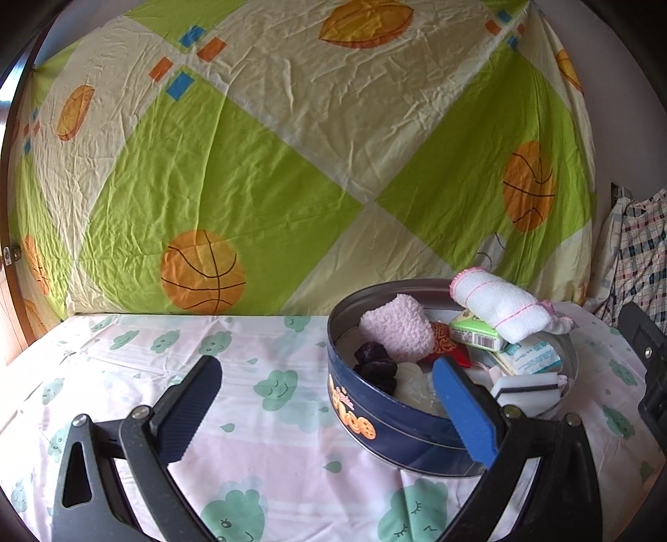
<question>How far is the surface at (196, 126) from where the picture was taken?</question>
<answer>26.3 cm.</answer>
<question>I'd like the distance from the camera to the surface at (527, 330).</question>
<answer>16.9 cm.</answer>
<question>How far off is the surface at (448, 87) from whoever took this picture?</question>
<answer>24.8 cm.</answer>
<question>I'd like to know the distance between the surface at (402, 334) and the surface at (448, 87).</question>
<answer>34.2 cm.</answer>
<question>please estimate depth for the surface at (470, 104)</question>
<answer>25.6 cm.</answer>
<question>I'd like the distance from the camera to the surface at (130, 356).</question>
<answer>28.4 cm.</answer>
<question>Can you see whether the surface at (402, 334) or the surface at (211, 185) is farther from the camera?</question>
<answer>The surface at (211, 185).</answer>
